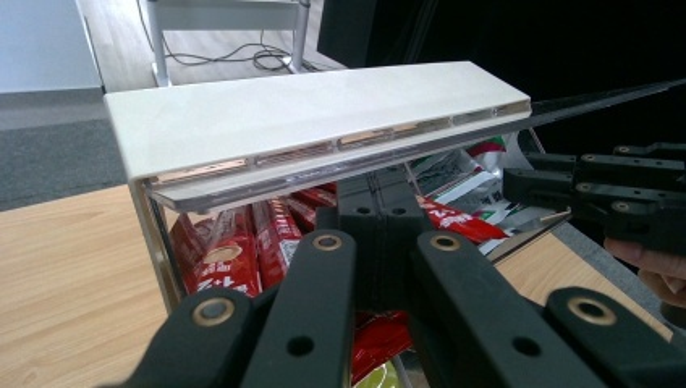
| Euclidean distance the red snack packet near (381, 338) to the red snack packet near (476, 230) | 6 cm |
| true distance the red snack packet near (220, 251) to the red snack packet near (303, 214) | 5 cm |
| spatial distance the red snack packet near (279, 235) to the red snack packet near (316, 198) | 5 cm |
